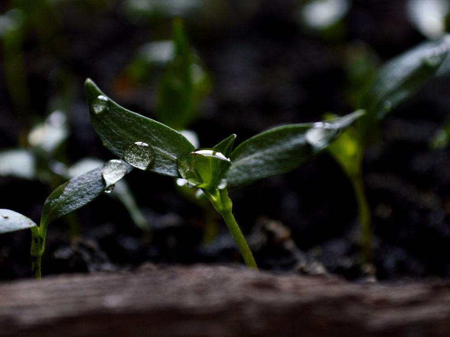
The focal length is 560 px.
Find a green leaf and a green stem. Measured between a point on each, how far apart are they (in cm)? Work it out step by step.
Green leaf: pixel (283, 149), depth ≈ 8.4 cm
Green stem: pixel (363, 218), depth ≈ 10.9 cm
Gap across the image ≈ 2.3 cm
Depth gap = 10.9 - 8.4 = 2.5 cm
Straight-line distance = sqrt(gap across the image^2 + depth gap^2) = sqrt(2.3^2 + 2.5^2) = 3.4 cm
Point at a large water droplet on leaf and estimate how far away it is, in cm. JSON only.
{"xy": [204, 167], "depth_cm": 8.4}
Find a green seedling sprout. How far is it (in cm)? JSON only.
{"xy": [210, 161], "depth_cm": 8.4}
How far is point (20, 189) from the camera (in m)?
0.14
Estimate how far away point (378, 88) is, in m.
0.10
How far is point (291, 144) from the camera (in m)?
0.08
